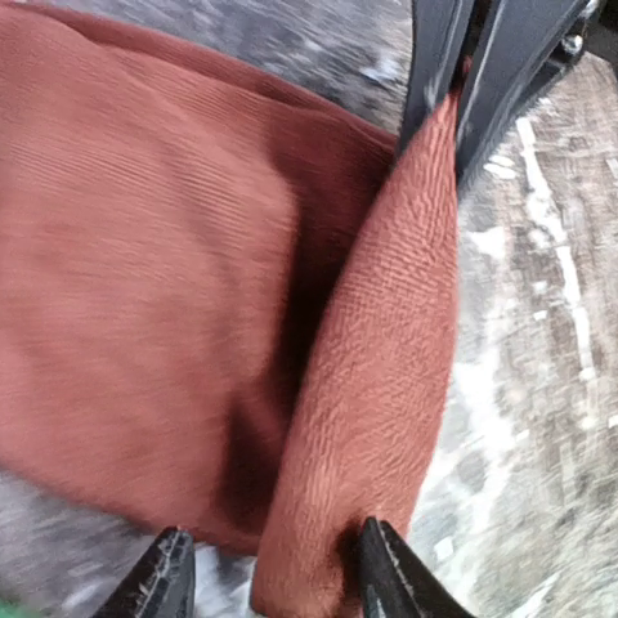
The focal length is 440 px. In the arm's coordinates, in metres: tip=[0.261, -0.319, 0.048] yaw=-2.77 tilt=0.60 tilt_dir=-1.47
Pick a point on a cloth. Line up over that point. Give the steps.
Cloth: pixel (159, 277)
Going straight down, the gripper lands at: (277, 544)
Offset right in the image ~ -0.028 m
Offset up in the image ~ 0.064 m
Image right, in the arm's axes = (cos(yaw), sin(yaw)) = (cos(-2.77), sin(-2.77)) = (-0.932, -0.363)
Image up, in the arm's axes = (-sin(yaw), cos(yaw)) = (0.363, -0.932)
Move = offset right * image right + offset up * image up = -0.028 * (-0.932, -0.363) + 0.064 * (0.363, -0.932) = (0.049, -0.049) m
New position = tip + move = (0.261, -0.319) + (0.049, -0.049) = (0.310, -0.368) m
Distance to move = sqrt(0.049**2 + (-0.049)**2) = 0.069 m
Already lined up (within 0.02 m)? 0.069 >= 0.02, so no
